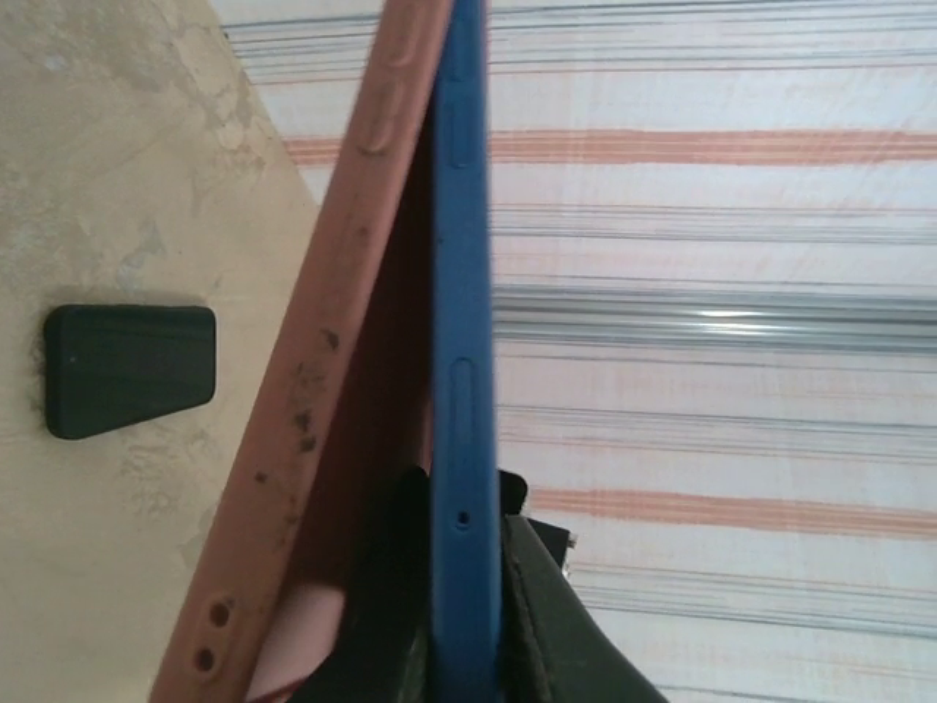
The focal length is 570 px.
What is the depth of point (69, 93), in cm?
30.7
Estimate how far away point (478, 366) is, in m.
0.073
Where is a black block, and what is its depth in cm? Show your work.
Location: (129, 369)
Edges: (129, 305), (129, 425)
Span in pixels = 425 - 305 = 120 px
Physical span ≈ 7.4 cm
Distance from the camera = focal length · physical span / span in pixels = 570 · 7.4 / 120 = 35.1 cm
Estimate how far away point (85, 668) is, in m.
0.335
